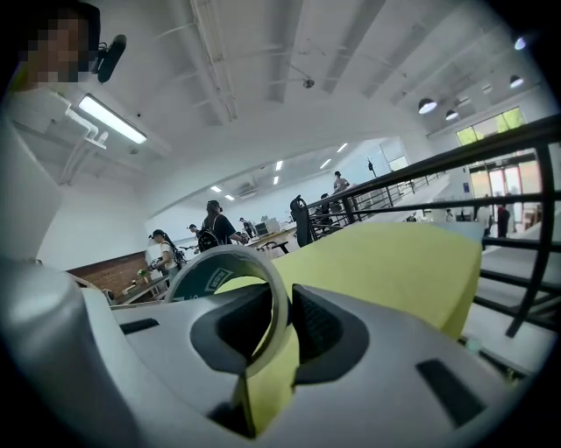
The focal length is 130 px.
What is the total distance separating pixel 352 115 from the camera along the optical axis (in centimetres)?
266.5

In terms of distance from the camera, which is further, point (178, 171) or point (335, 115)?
point (335, 115)

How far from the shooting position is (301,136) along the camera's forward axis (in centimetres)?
252.1

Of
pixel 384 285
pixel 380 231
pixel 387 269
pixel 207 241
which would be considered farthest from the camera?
pixel 207 241

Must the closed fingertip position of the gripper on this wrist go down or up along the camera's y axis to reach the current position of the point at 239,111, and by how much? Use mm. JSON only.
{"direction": "up", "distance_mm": 2342}

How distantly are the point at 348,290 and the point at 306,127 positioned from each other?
126.07 inches

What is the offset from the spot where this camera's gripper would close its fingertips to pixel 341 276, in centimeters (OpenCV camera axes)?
(16.8, 9.2, 21.9)

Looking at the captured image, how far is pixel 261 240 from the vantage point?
1956 millimetres

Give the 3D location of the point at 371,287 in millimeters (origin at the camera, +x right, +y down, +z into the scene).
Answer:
(191, 139, 235)

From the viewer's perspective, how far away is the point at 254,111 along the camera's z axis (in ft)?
7.426

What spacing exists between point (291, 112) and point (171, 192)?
9.942 feet

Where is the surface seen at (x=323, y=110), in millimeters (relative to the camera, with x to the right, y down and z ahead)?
(1012, -2674, 2535)

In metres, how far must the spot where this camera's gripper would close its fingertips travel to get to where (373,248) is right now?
0.413

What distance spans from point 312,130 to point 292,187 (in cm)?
256.8

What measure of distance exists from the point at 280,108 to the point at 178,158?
2.391 m

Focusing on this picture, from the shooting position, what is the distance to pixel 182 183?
2.193 m

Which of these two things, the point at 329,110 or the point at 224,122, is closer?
the point at 224,122

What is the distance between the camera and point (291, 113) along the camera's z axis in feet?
7.934

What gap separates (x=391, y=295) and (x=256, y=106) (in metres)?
3.387

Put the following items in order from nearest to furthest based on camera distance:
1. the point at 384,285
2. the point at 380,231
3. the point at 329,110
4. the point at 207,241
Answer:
the point at 384,285
the point at 380,231
the point at 207,241
the point at 329,110

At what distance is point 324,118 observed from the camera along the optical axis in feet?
8.410

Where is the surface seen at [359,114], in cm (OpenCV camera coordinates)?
(212.2, -294.1, 268.8)

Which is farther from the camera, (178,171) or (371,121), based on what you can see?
(371,121)

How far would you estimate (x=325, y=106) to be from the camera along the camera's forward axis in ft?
8.280

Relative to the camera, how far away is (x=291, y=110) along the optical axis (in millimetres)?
2408

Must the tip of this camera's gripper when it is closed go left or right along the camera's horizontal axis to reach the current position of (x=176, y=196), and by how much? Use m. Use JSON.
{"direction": "left", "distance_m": 2.051}

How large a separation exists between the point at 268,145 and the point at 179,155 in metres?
1.824
